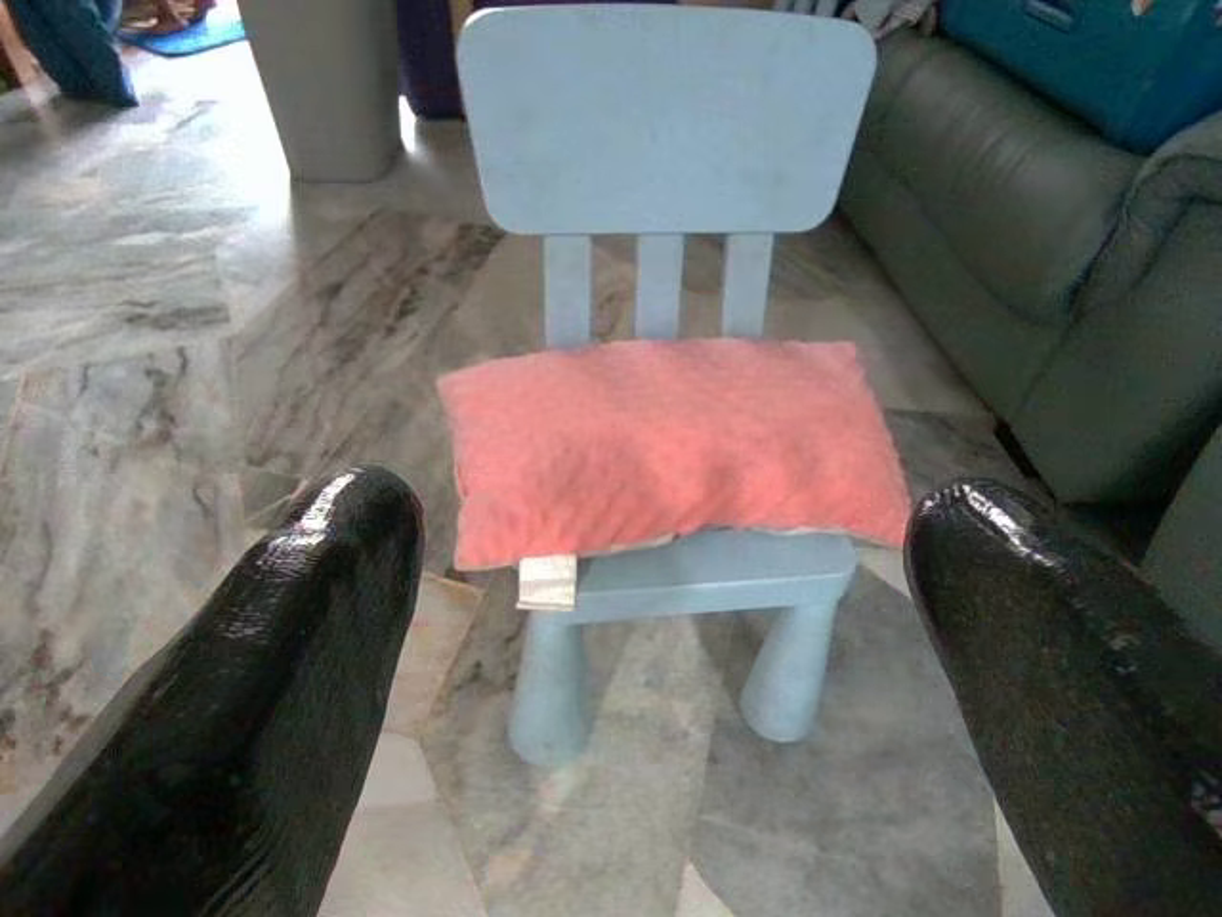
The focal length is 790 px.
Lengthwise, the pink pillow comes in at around 39.3 centimeters.
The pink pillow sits 66.5 centimeters from the camera.
